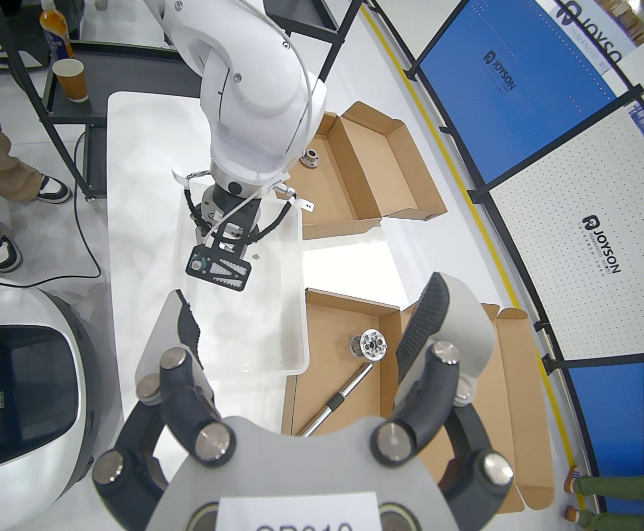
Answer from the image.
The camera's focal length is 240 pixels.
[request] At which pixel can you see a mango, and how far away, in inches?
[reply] No mango visible
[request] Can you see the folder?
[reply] No
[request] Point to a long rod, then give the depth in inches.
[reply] column 344, row 393, 17.4 inches
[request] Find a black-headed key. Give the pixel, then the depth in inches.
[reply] Not in this picture
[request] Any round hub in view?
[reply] Yes
